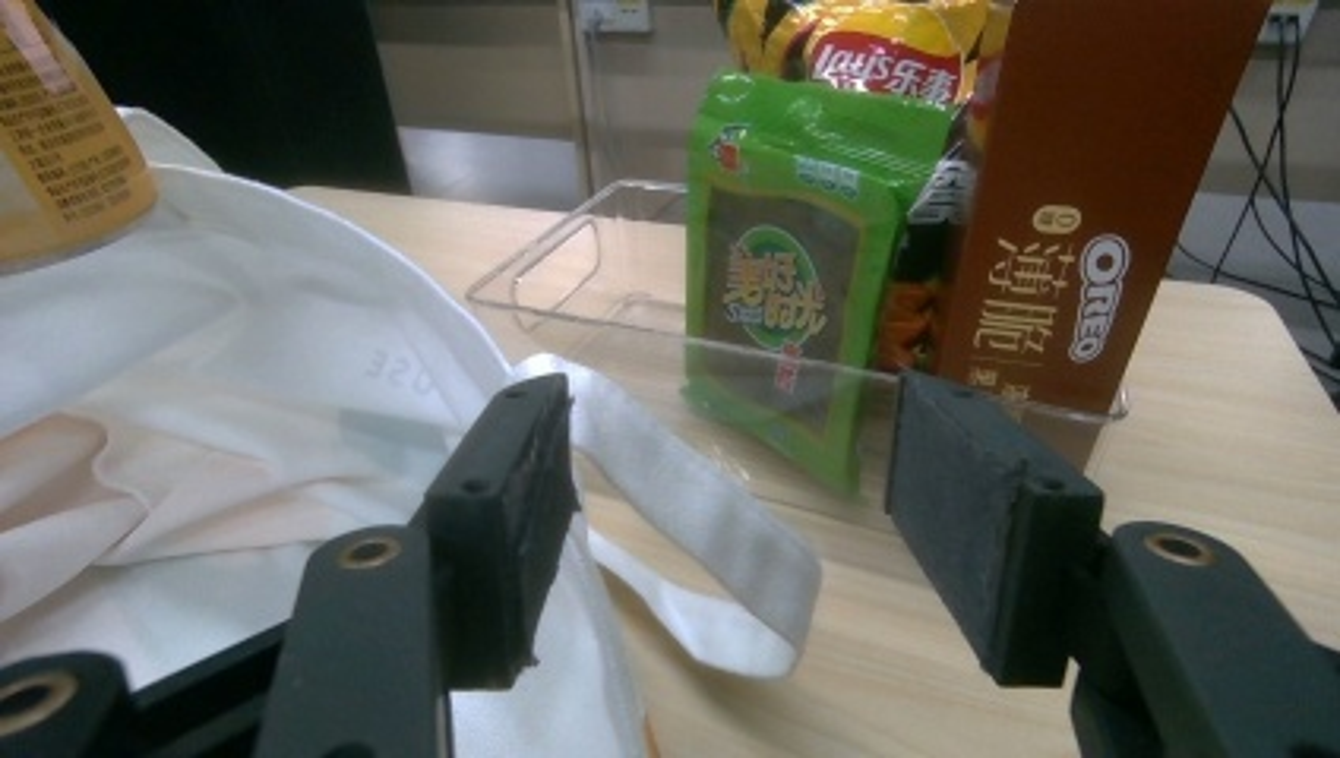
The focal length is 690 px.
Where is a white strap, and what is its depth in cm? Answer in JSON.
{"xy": [741, 636], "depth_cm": 22.6}
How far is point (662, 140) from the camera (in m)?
1.65
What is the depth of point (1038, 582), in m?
0.07
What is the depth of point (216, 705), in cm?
6.2
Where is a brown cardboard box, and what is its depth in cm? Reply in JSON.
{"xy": [1120, 71], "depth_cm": 16.7}
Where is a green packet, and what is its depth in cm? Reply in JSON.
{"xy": [810, 153], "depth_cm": 24.0}
